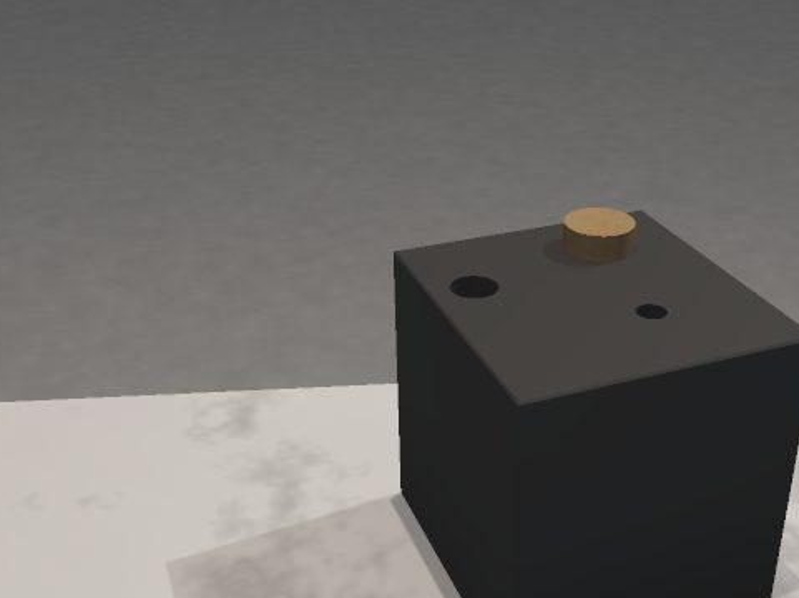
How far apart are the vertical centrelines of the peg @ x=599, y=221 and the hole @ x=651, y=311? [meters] around 0.033 metres
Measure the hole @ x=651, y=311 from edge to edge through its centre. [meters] around 0.007 metres
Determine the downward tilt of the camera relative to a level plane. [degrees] around 28 deg
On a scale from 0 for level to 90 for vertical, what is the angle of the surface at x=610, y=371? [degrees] around 0 deg
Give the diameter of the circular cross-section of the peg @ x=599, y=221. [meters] around 0.017 metres
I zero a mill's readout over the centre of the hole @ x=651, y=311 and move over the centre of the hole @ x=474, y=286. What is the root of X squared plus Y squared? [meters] around 0.039 metres
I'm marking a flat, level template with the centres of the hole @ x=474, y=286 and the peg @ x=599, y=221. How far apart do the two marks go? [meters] around 0.036 metres
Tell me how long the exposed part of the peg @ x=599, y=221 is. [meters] around 0.007 metres
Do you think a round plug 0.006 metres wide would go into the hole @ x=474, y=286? yes
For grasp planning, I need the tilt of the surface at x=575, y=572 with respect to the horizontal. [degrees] around 90 deg
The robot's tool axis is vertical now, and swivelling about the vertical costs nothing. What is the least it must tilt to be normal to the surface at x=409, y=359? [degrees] around 90 deg
